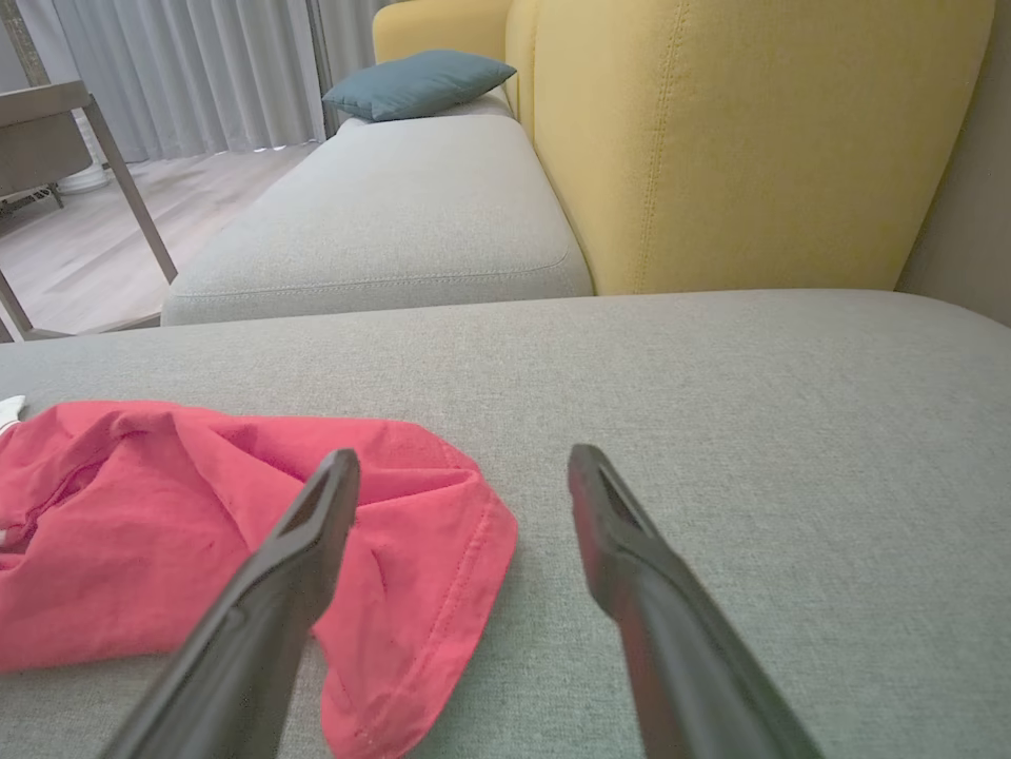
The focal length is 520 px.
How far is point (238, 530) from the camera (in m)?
0.219
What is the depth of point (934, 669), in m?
0.183
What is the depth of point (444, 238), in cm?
65.2
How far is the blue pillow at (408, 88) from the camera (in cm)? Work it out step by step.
Physical span: about 52.1 cm
Edge pixels: (338, 108), (501, 62)
Span in pixels = sqrt((501 - 338)^2 + (108 - 62)^2) = 169 px
Depth = focal length * physical span / span in pixels = 520 * 52.1 / 169 = 160.3 cm
